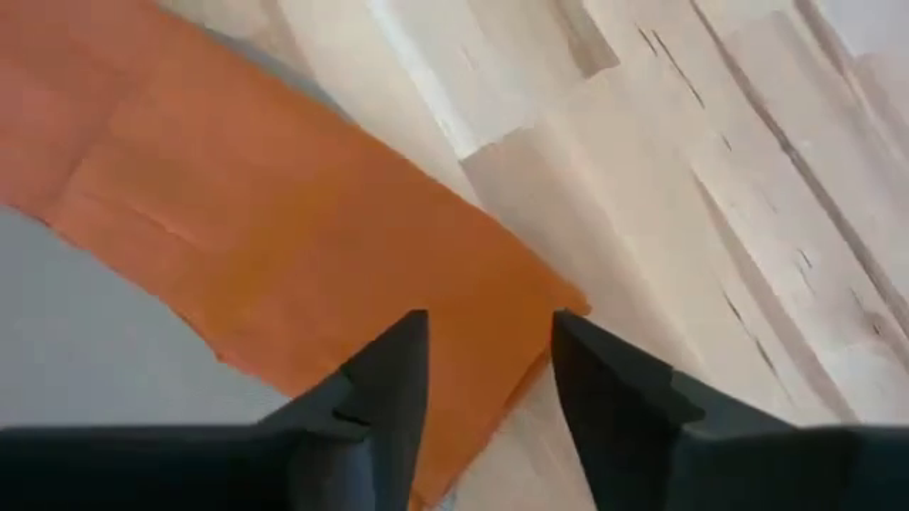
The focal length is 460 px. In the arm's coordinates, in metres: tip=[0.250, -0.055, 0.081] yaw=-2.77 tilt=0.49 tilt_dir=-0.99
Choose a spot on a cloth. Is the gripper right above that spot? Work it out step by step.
Cloth: pixel (191, 171)
Spot straight below the gripper: (500, 320)
Offset right in the picture ≈ -0.142 m
Offset up in the picture ≈ 0.067 m
Picture right, in the arm's axes = (cos(yaw), sin(yaw)) = (cos(-2.77), sin(-2.77)) = (-0.932, -0.363)
Picture up, in the arm's axes = (-sin(yaw), cos(yaw)) = (0.363, -0.932)
Move = offset right * picture right + offset up * picture up = -0.142 * (-0.932, -0.363) + 0.067 * (0.363, -0.932) = (0.157, -0.011) m
Target = tip + move = (0.250, -0.055) + (0.157, -0.011) = (0.407, -0.066) m
Distance to move = sqrt(0.157^2 + (-0.011)^2) = 0.157 m
Lined up (within 0.02 m)? 0.157 >= 0.02, so no
